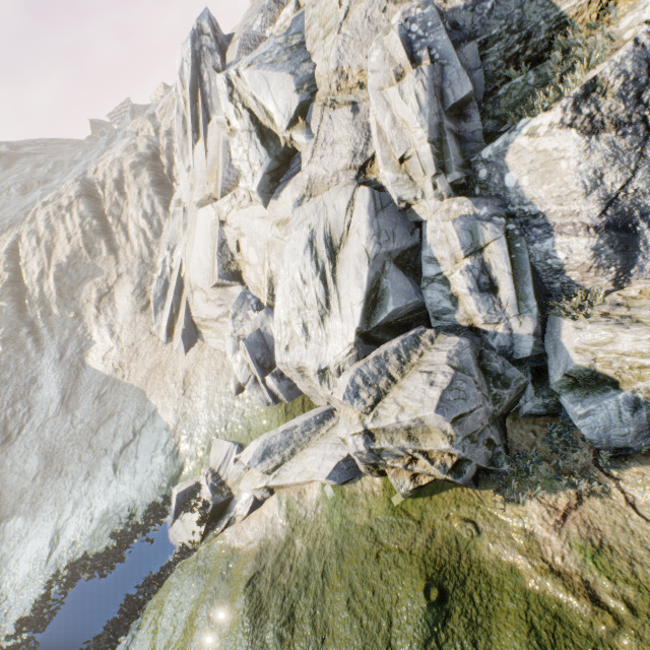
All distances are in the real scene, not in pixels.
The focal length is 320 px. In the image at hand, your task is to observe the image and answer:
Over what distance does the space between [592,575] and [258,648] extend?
6.13 metres

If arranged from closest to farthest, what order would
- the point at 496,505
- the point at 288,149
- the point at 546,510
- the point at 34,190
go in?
1. the point at 546,510
2. the point at 496,505
3. the point at 288,149
4. the point at 34,190

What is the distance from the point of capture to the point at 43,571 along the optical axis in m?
14.1

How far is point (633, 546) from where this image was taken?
476 centimetres

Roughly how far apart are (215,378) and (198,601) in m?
8.99

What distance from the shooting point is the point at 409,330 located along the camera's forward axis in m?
8.81

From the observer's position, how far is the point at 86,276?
1037 inches

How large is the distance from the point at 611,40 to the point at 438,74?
2910 mm

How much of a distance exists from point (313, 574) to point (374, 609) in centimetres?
165

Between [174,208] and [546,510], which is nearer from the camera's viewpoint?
[546,510]

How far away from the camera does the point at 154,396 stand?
17531 mm

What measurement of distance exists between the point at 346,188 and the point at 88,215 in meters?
30.2

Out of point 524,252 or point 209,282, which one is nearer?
point 524,252

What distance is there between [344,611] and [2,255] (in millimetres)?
43473

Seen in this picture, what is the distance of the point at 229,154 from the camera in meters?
15.1

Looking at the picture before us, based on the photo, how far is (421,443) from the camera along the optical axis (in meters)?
6.32

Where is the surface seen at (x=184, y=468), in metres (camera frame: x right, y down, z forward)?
(-5.80, 5.93, 13.41)

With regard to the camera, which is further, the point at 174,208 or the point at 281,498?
the point at 174,208

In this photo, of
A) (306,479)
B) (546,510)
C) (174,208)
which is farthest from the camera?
(174,208)

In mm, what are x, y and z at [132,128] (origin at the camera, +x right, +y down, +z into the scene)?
(-24391, -24906, 41188)

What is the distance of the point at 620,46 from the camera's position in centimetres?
567

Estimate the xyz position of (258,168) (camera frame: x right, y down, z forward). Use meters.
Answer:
(-2.50, -5.90, 12.21)

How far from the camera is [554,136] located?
20.5ft
